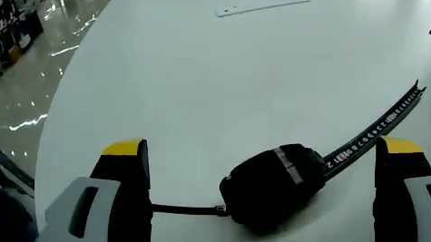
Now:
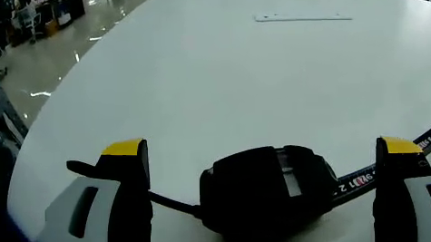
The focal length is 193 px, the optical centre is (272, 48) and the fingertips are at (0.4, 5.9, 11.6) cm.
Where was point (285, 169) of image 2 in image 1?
[287, 165]
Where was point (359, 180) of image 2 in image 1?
[342, 156]
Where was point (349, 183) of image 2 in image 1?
[334, 160]
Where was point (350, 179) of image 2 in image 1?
[334, 156]
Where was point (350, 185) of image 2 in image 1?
[335, 161]
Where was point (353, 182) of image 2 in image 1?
[337, 158]
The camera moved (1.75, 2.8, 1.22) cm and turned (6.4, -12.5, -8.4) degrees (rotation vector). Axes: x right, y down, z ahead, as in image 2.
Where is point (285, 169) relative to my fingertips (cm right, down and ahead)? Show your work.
Match in image 1: (287, 165)
Lens distortion: too large to triangulate
Depth ≈ 7.4 cm
Right of the camera ≈ 0.6 cm
Down from the camera ≈ 5.5 cm
Offset = (right, down, depth) − fingertips = (0.6, 5.5, 7.4) − (0.4, 5.9, 11.6) = (0.2, -0.4, -4.2) cm
Between the fingers? maybe
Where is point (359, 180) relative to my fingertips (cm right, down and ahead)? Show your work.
Match in image 1: (342, 156)
Lens distortion: too large to triangulate
Depth ≈ 13.1 cm
Right of the camera ≈ 7.9 cm
Down from the camera ≈ 12.0 cm
Offset = (right, down, depth) − fingertips = (7.9, 12.0, 13.1) − (0.4, 5.9, 11.6) = (7.5, 6.1, 1.5) cm
Between the fingers? no
